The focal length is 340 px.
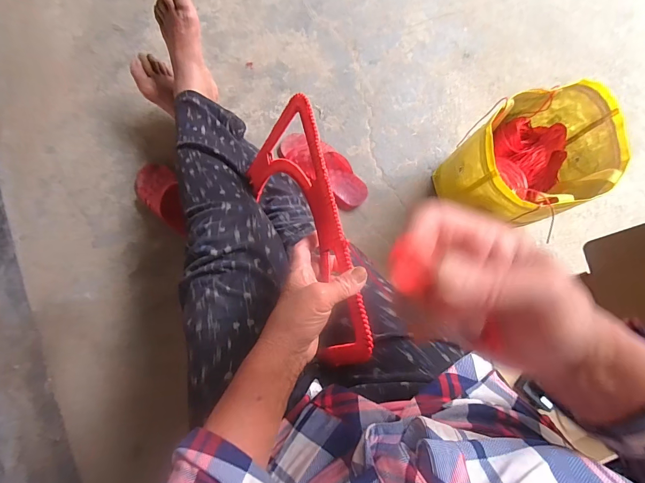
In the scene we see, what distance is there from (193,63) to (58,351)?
63.6 centimetres

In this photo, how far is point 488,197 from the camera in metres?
0.623

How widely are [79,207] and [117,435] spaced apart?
48.8cm

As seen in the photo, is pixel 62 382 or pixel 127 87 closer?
pixel 62 382

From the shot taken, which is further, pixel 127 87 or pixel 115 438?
pixel 127 87

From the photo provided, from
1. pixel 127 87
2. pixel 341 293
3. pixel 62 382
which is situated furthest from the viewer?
pixel 127 87

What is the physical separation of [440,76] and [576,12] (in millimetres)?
405

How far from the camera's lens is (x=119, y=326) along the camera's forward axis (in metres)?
0.726

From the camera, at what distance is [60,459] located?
0.688m

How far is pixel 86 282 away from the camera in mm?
732

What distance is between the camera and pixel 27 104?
78.9 cm

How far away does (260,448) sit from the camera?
0.297m

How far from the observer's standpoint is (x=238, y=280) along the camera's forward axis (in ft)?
1.452

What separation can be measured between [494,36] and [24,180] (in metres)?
1.195

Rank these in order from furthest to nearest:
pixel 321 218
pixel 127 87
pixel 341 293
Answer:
1. pixel 127 87
2. pixel 321 218
3. pixel 341 293

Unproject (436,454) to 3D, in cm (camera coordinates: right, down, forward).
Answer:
(8.2, 15.3, 24.5)

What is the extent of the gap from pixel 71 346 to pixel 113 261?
0.185 m

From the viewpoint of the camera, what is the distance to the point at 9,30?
0.830 m

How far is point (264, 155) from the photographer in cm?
51.6

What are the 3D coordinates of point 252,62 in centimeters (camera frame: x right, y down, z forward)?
(-17.5, -44.9, 85.7)

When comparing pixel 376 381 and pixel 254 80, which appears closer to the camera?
pixel 376 381

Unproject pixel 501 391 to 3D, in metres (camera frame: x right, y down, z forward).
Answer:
(0.189, 0.158, 0.360)

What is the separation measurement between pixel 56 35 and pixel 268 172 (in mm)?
773
